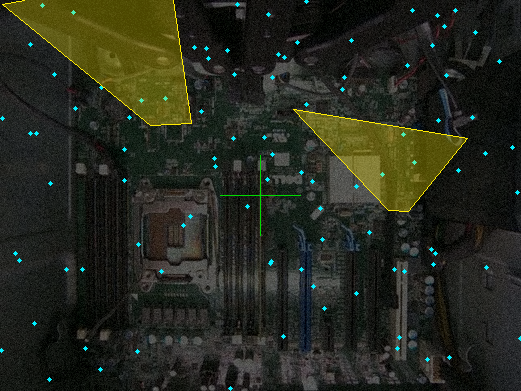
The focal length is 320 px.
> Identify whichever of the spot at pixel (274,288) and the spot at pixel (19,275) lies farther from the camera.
the spot at pixel (274,288)
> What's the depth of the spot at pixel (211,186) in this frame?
28.8 centimetres
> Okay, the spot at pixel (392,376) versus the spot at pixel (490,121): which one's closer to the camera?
the spot at pixel (490,121)
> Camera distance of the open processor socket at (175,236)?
28.9 centimetres
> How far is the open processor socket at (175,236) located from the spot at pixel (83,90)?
15.3 centimetres
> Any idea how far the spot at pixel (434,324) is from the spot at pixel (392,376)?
5.9 centimetres
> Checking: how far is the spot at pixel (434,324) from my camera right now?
28.2 centimetres
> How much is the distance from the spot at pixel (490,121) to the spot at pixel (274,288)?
20.6 centimetres
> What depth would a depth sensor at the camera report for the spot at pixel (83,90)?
28.2 centimetres
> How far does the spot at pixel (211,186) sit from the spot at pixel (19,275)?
15.8 centimetres
